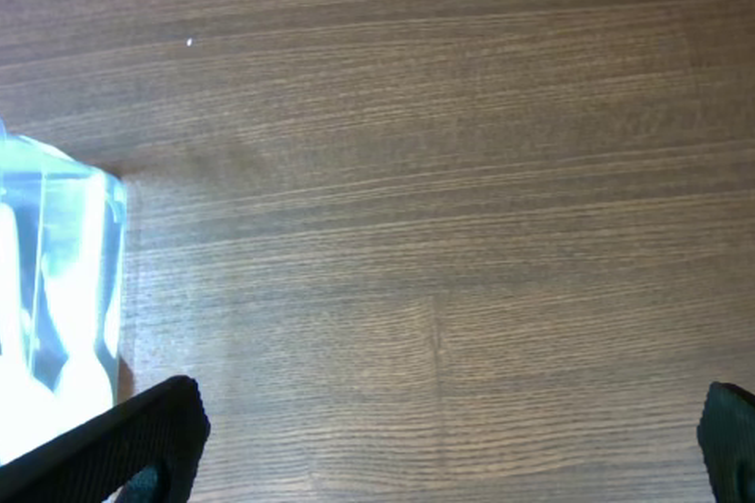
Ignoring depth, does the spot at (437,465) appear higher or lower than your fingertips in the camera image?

lower

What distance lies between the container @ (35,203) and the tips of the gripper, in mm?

332 mm

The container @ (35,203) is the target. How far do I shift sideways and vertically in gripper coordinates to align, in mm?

left by 253 mm / down by 49 mm

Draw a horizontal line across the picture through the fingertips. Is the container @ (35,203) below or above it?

above

